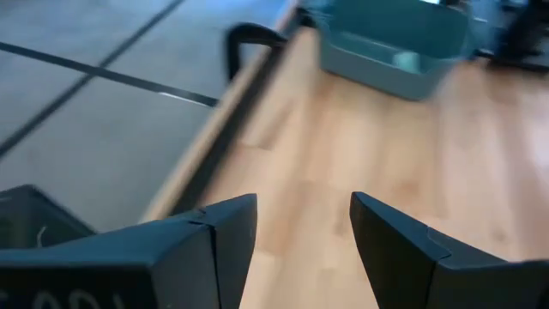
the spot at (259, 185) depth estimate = 30.6 cm
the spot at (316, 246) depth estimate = 26.8 cm
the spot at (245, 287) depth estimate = 24.4 cm
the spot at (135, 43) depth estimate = 190.1 cm
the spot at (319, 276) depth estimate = 25.1 cm
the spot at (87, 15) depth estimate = 208.9 cm
